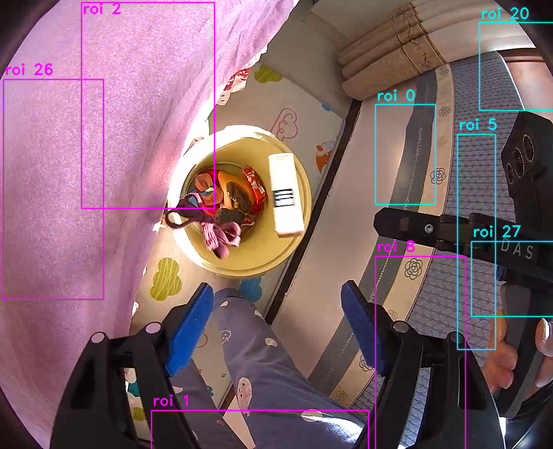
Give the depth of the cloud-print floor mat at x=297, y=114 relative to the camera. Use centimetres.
68.7
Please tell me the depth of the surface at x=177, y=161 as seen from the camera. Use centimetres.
24.9
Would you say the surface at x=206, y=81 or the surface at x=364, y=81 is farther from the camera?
surface at x=364, y=81
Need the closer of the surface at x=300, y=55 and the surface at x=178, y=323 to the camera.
surface at x=178, y=323
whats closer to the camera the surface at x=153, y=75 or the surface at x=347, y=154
surface at x=153, y=75
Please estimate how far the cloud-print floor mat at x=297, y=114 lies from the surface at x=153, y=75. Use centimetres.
67.6
